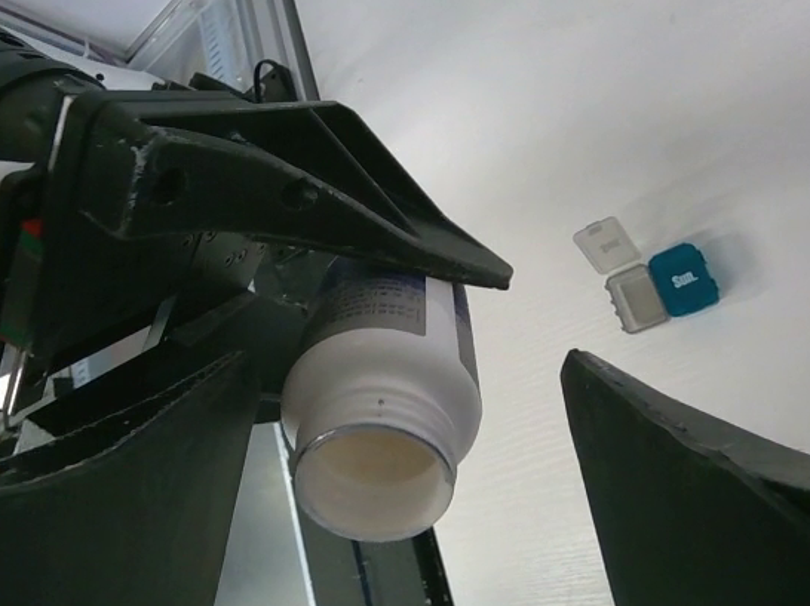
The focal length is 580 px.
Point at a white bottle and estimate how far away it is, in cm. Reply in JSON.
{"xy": [380, 393], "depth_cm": 12.5}
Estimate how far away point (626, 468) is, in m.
0.109
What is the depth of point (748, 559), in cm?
6.9
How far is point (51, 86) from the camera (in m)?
0.150
